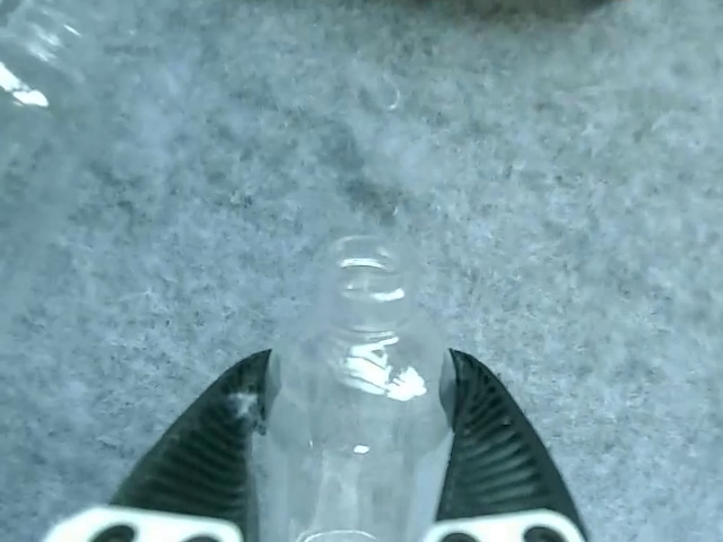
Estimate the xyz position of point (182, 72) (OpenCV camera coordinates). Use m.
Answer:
(-0.058, -0.060, 0.155)

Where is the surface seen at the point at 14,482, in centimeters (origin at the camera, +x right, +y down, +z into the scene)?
(-11.2, 6.5, 15.7)

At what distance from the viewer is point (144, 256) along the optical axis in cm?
15.7

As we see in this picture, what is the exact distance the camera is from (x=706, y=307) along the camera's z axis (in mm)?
176

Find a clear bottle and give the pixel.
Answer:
(363,282)

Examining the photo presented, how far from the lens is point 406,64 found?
0.16 metres

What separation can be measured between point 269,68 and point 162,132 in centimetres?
3.8

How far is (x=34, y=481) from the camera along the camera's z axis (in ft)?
0.52

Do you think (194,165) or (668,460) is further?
(668,460)

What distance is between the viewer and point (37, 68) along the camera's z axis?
15.1 centimetres

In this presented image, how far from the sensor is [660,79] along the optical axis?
0.17 m

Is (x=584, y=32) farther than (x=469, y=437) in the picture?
Yes

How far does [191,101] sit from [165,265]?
51mm

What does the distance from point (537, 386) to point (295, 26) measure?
0.14m

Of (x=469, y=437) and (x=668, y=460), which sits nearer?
(x=469, y=437)

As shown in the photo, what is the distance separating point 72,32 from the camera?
0.497 ft

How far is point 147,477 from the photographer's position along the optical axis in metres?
0.08

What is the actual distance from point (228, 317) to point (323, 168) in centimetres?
5.6
